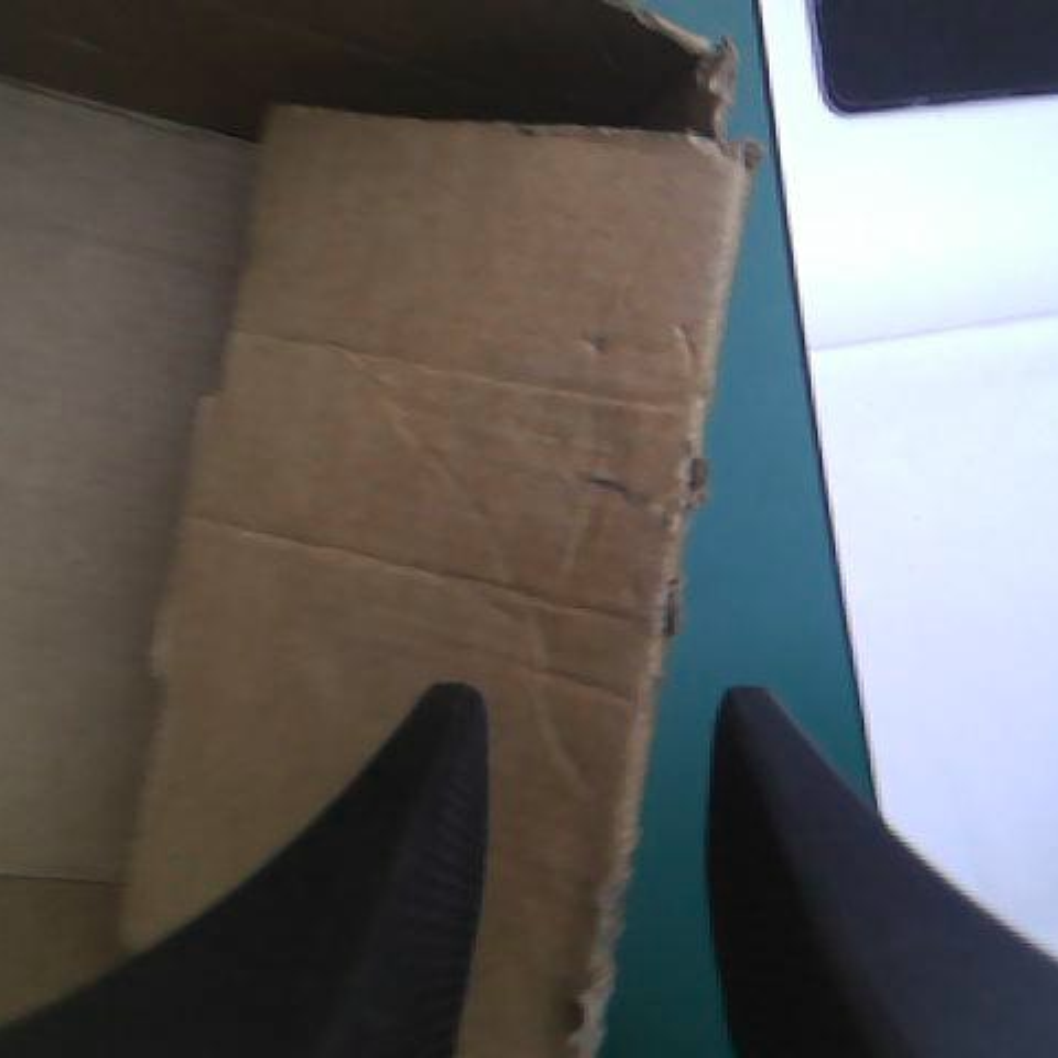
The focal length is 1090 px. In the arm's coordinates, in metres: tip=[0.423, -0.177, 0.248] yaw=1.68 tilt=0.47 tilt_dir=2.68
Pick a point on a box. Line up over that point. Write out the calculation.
Box: at (426, 314)
Where the gripper would land: (481, 663)
Offset right in the picture ≈ -0.010 m
Offset up in the picture ≈ 0.065 m
Picture right, in the arm's axes = (cos(yaw), sin(yaw)) = (cos(1.68), sin(1.68)) = (-0.109, 0.994)
Picture up, in the arm's axes = (-sin(yaw), cos(yaw)) = (-0.994, -0.109)
Move = offset right × picture right + offset up × picture up = -0.010 × (-0.109, 0.994) + 0.065 × (-0.994, -0.109) = (-0.064, -0.017) m
Goal = tip + move = (0.423, -0.177) + (-0.064, -0.017) = (0.359, -0.194) m
Length of the move = √((-0.064)² + (-0.017)²) = 0.066 m
Lined up before the move (within 0.02 m)? 0.066 ≥ 0.02, so no
